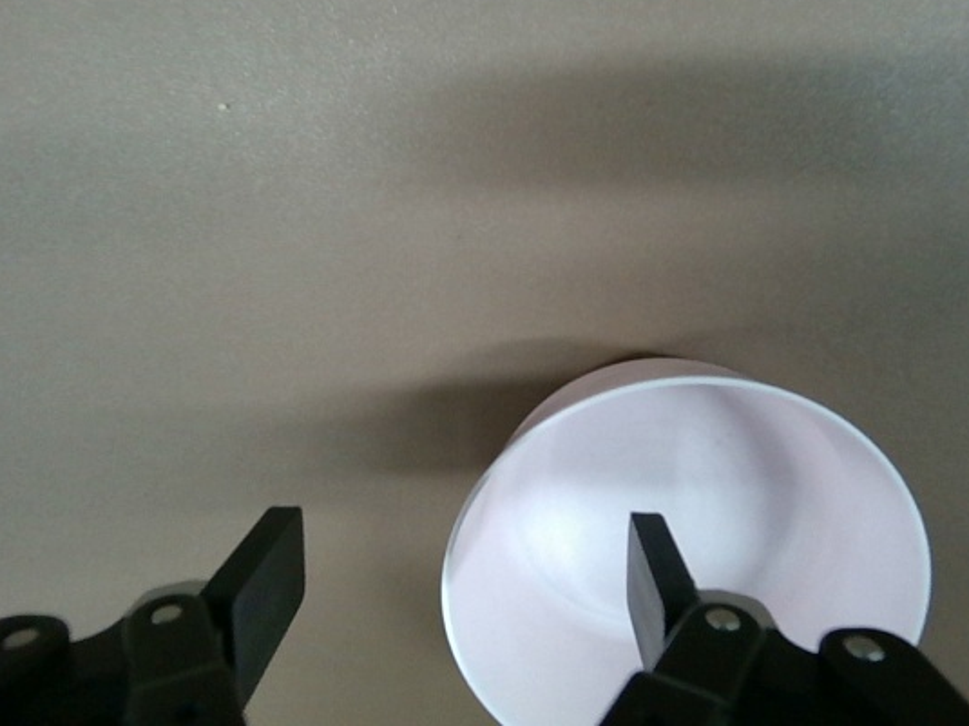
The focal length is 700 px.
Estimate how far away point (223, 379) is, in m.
0.201
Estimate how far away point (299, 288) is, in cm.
19.4
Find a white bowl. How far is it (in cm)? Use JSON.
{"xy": [786, 509], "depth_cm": 20.2}
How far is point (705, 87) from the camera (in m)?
0.178
